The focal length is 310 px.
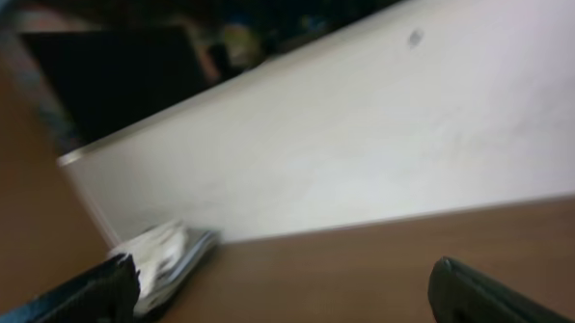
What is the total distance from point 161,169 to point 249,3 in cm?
48.9

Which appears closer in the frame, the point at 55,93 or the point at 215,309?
the point at 215,309

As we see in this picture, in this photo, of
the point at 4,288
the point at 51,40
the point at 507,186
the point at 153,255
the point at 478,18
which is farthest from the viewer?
the point at 51,40

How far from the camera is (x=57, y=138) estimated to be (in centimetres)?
99.7

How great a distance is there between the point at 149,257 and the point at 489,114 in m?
0.750

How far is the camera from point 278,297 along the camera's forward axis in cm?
54.2

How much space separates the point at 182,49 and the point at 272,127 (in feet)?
1.235

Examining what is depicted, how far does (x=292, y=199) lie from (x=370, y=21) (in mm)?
414

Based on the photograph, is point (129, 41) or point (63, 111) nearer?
point (129, 41)

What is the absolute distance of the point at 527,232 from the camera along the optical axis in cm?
45.3

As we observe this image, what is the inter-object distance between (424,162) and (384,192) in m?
0.104

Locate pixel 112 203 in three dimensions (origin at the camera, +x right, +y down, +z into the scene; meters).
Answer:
(-0.567, 0.137, 1.004)

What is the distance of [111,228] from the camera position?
3.484 ft

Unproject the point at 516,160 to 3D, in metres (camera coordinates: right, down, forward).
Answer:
(0.401, -0.002, 0.548)

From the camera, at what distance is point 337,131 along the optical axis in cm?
64.2

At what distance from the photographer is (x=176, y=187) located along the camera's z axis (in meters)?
0.871

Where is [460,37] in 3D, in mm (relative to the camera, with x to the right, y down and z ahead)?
(280, -201, 502)

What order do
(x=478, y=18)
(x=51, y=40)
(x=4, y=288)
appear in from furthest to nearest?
1. (x=51, y=40)
2. (x=4, y=288)
3. (x=478, y=18)

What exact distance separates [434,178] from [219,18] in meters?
0.600

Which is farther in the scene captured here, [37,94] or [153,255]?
[37,94]

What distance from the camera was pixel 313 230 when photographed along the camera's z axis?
2.500 ft

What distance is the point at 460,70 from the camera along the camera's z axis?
0.524m

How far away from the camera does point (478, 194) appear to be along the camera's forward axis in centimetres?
59.4
